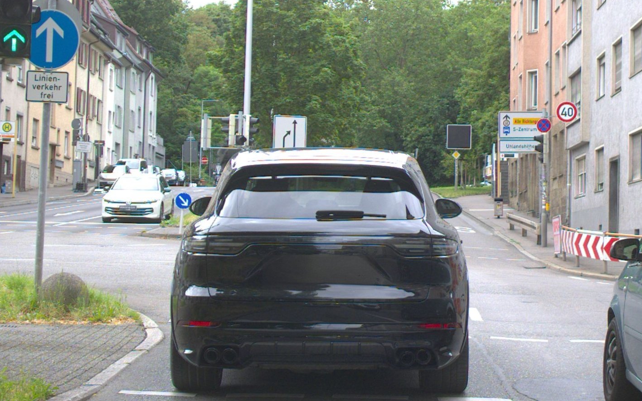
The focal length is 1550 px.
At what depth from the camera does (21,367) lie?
11245 millimetres

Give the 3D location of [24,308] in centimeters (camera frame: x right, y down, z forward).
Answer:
(-280, 102, 1480)

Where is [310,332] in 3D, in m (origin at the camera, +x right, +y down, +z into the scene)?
(-0.06, 0.78, 9.30)

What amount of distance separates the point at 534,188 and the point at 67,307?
5484 centimetres

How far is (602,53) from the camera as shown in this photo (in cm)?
4688

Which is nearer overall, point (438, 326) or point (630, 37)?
point (438, 326)

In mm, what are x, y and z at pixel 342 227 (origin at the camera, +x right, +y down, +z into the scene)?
(134, 165, 9461)

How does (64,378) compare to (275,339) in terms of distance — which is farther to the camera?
(64,378)

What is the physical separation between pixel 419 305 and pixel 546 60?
173ft

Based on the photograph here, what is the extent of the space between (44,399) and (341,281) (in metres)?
1.88

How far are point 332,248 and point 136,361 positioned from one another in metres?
3.34

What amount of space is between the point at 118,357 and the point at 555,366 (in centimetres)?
347

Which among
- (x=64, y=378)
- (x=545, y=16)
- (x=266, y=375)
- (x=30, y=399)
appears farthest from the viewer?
(x=545, y=16)

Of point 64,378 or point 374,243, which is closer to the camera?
point 374,243

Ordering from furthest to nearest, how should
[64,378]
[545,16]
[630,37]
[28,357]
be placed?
[545,16]
[630,37]
[28,357]
[64,378]

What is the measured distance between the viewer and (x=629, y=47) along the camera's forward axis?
42683 mm

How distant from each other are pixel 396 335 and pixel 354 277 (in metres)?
0.44

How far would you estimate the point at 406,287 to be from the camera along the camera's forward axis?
936 centimetres

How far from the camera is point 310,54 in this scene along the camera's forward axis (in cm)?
6097

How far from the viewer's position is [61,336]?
1343cm

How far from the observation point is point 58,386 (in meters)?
9.51

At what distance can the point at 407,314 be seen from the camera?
9.45m

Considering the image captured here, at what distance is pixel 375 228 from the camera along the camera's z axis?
9424 mm
